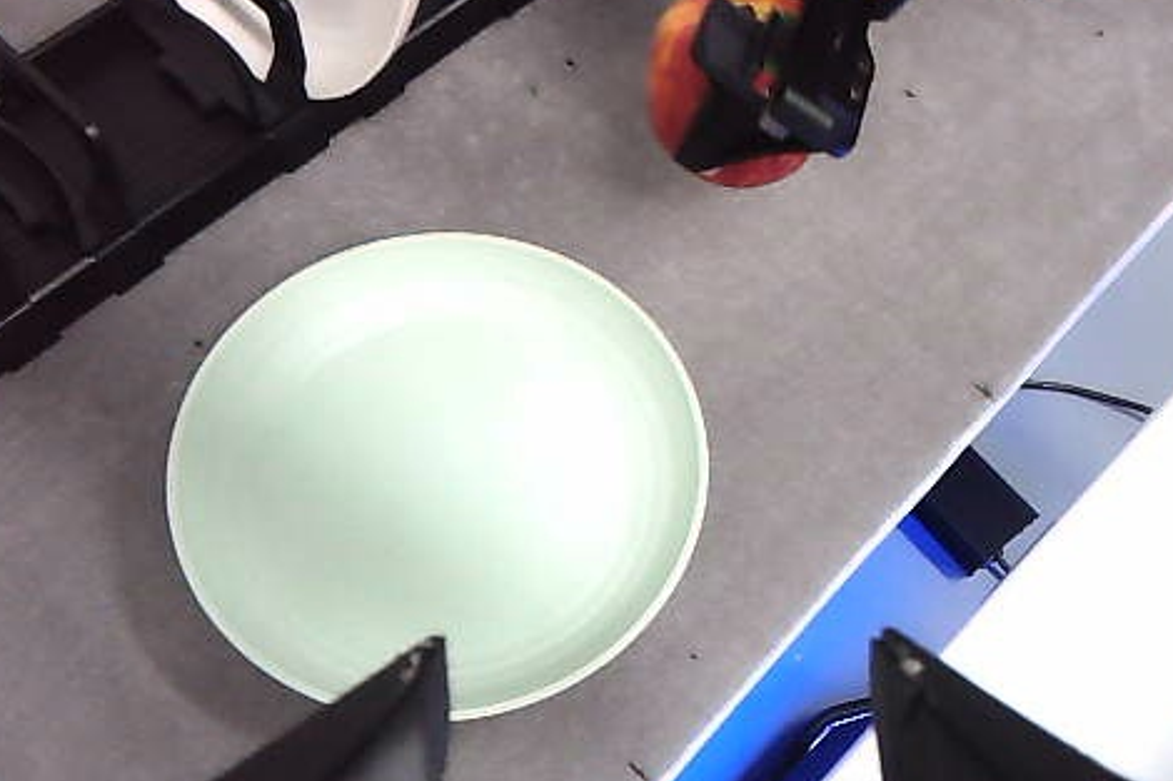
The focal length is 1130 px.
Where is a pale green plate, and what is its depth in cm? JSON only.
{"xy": [440, 435], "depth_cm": 45.3}
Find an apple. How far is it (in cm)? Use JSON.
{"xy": [680, 86], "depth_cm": 43.8}
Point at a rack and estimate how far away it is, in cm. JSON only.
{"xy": [63, 160], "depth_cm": 46.7}
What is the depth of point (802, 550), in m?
0.455
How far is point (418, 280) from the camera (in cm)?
46.7
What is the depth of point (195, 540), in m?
0.410
